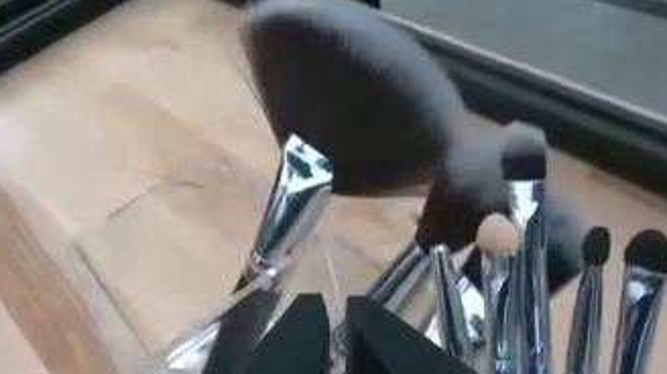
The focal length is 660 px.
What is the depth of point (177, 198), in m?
0.325
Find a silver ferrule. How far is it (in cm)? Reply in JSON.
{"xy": [641, 283], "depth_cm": 11.6}
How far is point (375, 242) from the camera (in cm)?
28.0
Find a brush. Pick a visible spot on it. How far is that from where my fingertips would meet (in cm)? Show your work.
Where the fingertips would meet: pixel (332, 321), depth ≈ 10.9 cm
Brush: pixel (356, 90), depth ≈ 15.7 cm
Ahead = object depth - fingertip depth = 15.7 - 10.9 = 4.8 cm
Right of the fingertips ≈ 1.0 cm
Down from the fingertips ≈ -4.6 cm
Distance = √(ahead² + right² + down²) = √(4.8² + 1.0² + (-4.6)²) = 6.7 cm
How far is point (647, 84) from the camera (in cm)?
149.5
